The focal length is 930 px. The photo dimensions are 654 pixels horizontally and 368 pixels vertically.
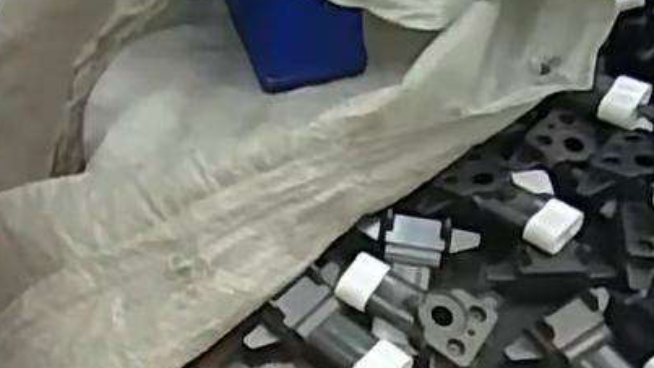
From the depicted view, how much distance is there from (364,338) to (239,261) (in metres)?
0.065

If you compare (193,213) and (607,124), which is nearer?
(193,213)

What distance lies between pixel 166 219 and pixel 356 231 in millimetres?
96

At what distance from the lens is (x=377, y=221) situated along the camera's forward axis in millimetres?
456

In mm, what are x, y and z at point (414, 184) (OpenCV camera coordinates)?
(40, 0, 442)

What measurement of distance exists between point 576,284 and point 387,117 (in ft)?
0.378

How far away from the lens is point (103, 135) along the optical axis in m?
0.488

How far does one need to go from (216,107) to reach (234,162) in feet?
0.371

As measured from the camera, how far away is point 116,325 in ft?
1.307

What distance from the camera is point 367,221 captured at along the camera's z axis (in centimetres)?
45.2

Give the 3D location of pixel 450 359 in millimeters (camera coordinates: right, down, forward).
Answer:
(51, 74, 396)

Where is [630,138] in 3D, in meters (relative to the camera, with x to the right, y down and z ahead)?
(0.145, -0.022, 0.471)

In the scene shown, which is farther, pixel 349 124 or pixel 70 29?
pixel 70 29

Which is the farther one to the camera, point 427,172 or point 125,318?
point 427,172

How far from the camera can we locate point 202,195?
404mm

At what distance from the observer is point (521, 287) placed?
1.440ft

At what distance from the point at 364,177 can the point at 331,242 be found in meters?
0.037

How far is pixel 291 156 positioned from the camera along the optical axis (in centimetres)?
40.8

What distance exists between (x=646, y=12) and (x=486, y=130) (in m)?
0.121

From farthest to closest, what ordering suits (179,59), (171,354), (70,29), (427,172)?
1. (70,29)
2. (179,59)
3. (427,172)
4. (171,354)

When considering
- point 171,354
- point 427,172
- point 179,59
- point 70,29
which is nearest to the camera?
point 171,354

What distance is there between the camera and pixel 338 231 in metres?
0.436

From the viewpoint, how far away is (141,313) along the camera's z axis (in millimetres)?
397
